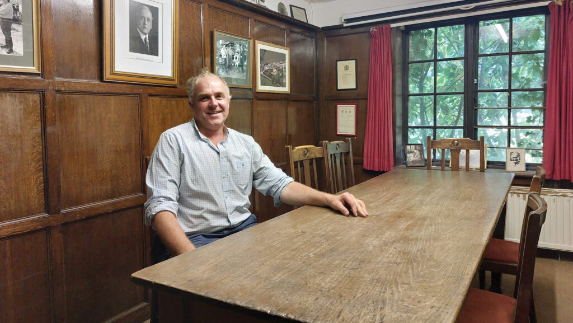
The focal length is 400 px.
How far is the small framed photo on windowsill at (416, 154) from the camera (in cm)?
391.6
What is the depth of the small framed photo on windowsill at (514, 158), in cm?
351.0
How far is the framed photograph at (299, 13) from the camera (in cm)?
406.6
